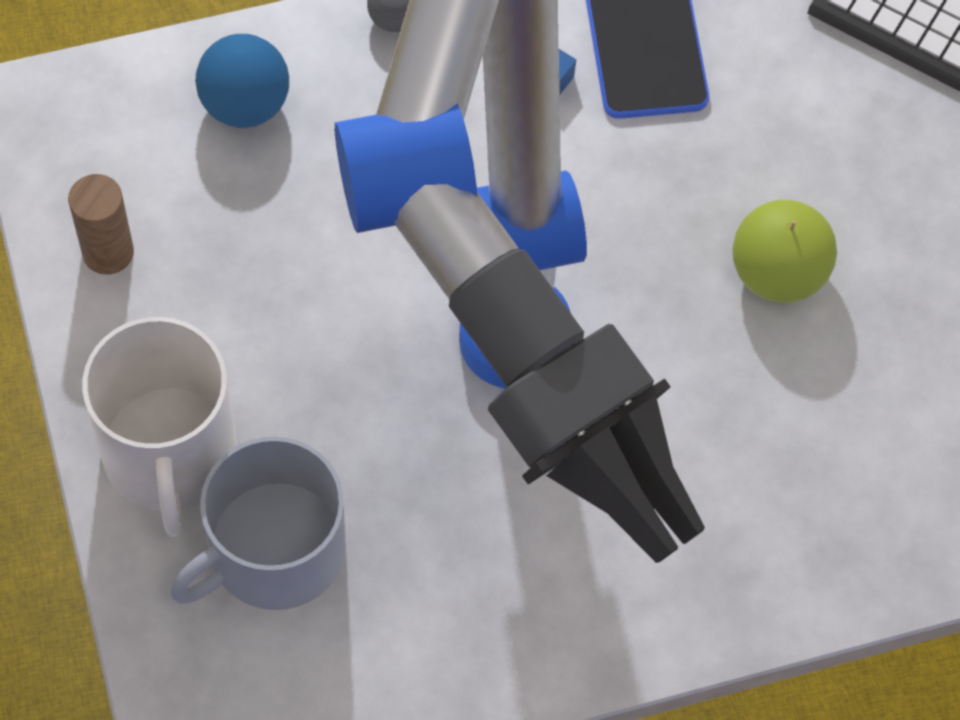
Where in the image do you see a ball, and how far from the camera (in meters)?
[242,80], 1.682 meters

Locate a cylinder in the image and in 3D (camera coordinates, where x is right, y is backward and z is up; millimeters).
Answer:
[101,223], at (-253, -1616, 91)

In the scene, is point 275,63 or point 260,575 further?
point 275,63

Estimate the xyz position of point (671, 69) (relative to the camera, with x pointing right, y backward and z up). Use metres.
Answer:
(0.139, -1.759, 0.212)

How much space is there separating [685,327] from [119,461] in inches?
16.00

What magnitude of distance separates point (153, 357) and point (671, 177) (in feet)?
1.309

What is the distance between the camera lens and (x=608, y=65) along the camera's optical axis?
1759mm

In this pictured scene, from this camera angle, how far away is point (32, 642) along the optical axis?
2521 mm

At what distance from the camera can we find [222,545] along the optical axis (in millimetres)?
1601

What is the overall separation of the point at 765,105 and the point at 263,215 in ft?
1.226

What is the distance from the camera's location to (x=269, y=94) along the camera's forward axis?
1692 mm

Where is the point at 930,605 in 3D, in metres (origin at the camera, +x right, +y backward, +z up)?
(0.299, -1.604, -0.163)

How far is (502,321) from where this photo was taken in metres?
1.222

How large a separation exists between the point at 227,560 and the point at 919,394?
0.494 metres

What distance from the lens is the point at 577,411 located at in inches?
47.96

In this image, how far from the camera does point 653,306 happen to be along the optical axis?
1689 mm

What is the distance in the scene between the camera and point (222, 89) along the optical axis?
1685mm

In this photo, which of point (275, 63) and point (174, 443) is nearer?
point (174, 443)

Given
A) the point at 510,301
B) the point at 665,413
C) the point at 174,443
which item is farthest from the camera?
the point at 665,413
